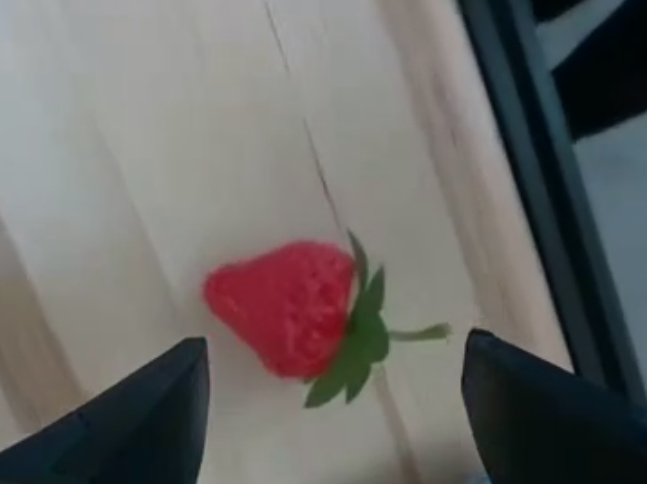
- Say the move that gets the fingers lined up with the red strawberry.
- Left by 1.1 cm; up by 0.1 cm
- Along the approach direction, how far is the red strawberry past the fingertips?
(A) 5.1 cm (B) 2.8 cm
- (B)
